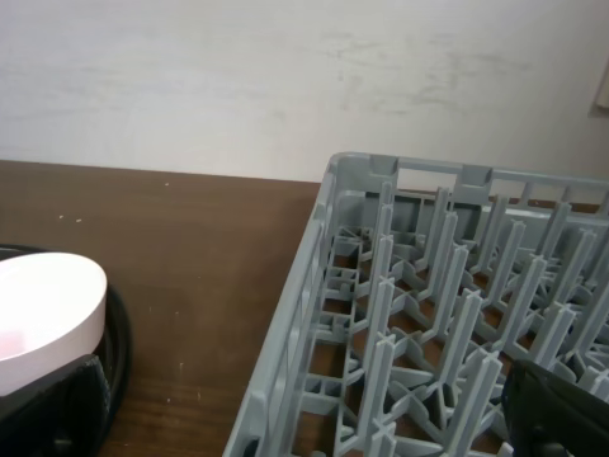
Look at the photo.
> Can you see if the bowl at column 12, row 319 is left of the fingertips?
yep
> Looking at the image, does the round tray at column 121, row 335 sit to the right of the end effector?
nope
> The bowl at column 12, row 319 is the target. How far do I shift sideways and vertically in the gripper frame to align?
23.5 centimeters left; 13.5 centimeters down
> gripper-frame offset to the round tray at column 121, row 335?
13.4 centimeters left; 12.8 centimeters down; 17.1 centimeters forward
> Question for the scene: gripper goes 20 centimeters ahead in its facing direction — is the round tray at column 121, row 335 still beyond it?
nope
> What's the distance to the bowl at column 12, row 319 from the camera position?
33.2 centimeters
